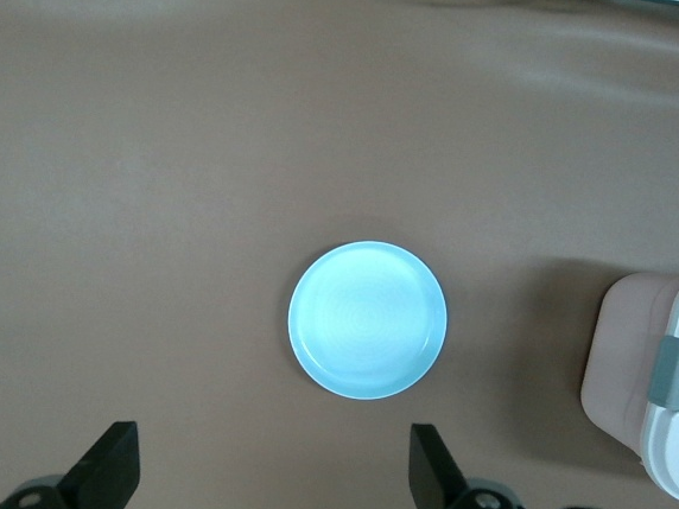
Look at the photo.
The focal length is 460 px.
Counting only the direction the gripper points, the light blue plate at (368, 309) is ahead of the jaw tips by 15 inches.
Lining my fingers up with the light blue plate takes a sideways move of 3 inches right.
